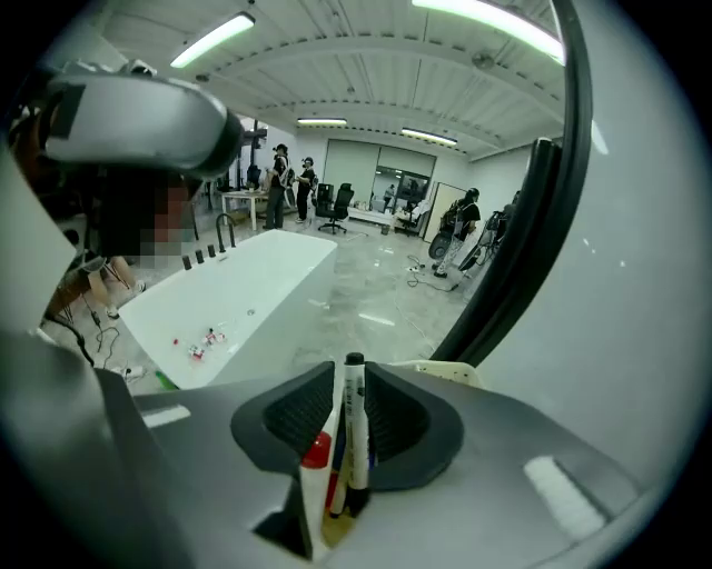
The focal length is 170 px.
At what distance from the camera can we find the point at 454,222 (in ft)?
8.447

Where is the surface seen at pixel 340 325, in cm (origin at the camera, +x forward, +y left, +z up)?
(149.2, 11.1, -39.2)

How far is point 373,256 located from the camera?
9.816ft

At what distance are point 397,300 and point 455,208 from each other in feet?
6.606

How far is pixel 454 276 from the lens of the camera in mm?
2887

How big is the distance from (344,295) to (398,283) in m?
0.864

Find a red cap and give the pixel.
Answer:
(316, 450)

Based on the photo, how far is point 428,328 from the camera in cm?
163.2

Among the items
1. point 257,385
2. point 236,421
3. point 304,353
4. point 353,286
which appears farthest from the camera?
point 353,286

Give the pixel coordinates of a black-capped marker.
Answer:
[353,422]

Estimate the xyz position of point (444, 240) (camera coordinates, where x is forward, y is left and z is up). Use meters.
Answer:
(2.639, -1.568, 0.712)

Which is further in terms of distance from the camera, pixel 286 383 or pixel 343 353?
pixel 343 353

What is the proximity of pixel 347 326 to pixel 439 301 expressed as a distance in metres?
1.363

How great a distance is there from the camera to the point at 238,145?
0.040 metres

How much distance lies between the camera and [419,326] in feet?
5.379

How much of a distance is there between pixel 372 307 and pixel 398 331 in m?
0.391

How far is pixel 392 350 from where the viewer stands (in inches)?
52.43

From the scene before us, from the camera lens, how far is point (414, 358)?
1.290 meters

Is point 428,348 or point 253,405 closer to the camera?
point 253,405
